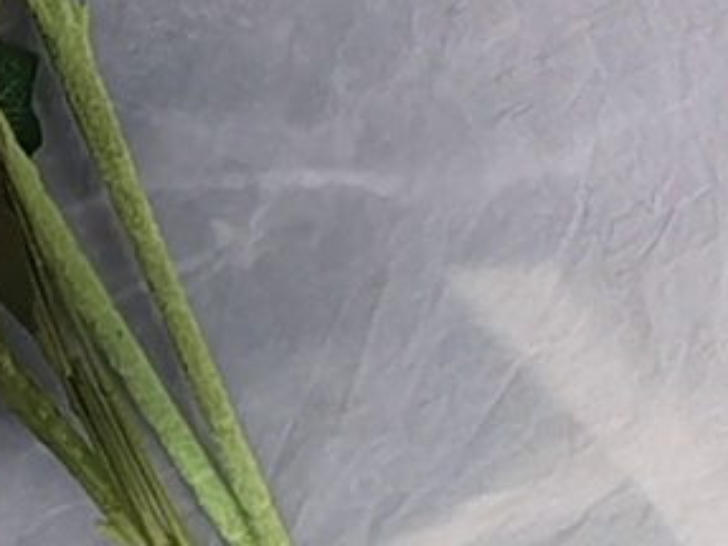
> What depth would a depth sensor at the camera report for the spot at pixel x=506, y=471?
217mm.
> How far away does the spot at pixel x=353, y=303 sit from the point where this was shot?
207mm.
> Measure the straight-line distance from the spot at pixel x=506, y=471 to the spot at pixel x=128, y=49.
139mm.
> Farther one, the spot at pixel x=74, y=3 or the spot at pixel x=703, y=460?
The spot at pixel x=703, y=460.
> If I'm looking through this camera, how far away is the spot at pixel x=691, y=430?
243mm.
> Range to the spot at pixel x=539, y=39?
239mm.
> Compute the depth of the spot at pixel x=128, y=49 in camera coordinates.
193mm.
